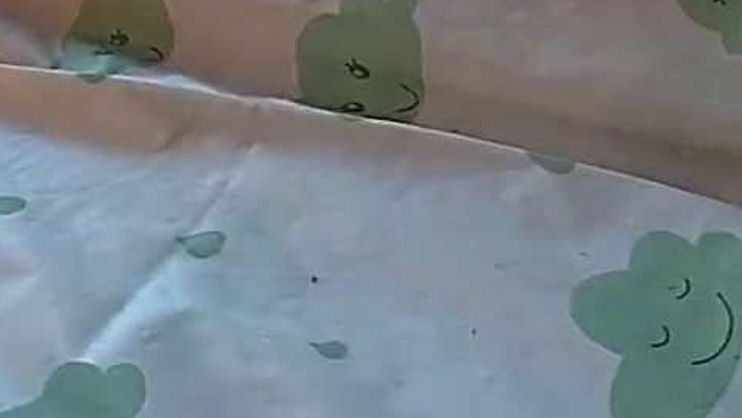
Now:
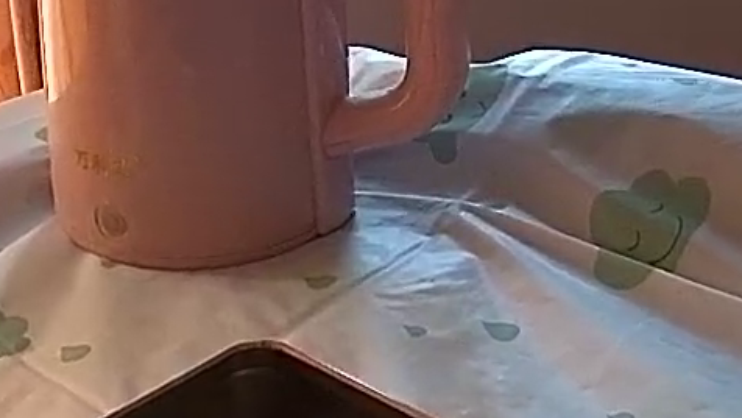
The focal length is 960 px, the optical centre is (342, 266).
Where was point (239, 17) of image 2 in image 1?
out of view
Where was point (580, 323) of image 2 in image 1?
out of view
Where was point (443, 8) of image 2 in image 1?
out of view
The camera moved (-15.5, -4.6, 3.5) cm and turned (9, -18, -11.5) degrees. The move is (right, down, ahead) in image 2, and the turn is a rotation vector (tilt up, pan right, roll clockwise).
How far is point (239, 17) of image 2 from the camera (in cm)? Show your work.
In image 1: out of view, so can't triangulate
Depth ≈ 35.6 cm
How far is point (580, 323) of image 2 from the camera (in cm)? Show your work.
In image 1: out of view, so can't triangulate
Depth ≈ 33.0 cm
